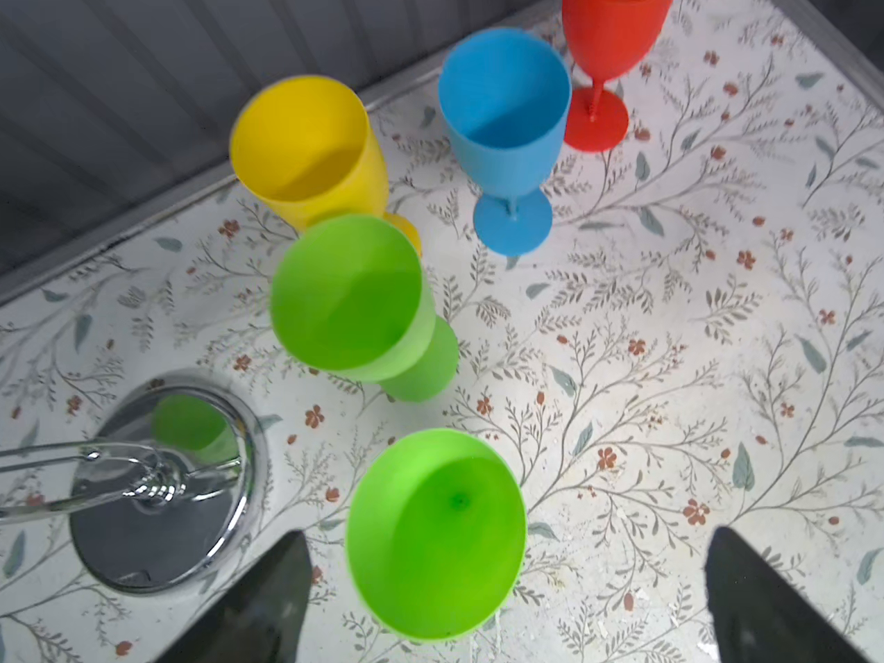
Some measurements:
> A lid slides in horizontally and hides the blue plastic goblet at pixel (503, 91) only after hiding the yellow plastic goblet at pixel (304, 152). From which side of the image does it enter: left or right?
left
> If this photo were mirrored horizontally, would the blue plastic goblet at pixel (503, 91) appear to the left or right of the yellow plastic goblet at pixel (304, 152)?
left
